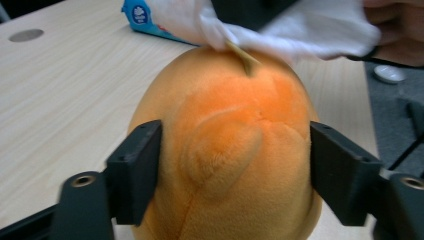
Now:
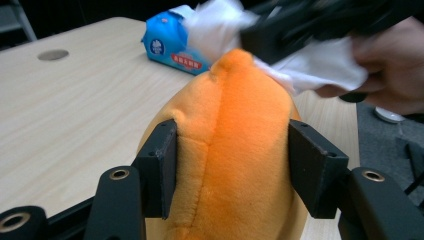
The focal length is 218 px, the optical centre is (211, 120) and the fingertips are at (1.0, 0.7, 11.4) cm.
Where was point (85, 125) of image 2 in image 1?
[68, 105]
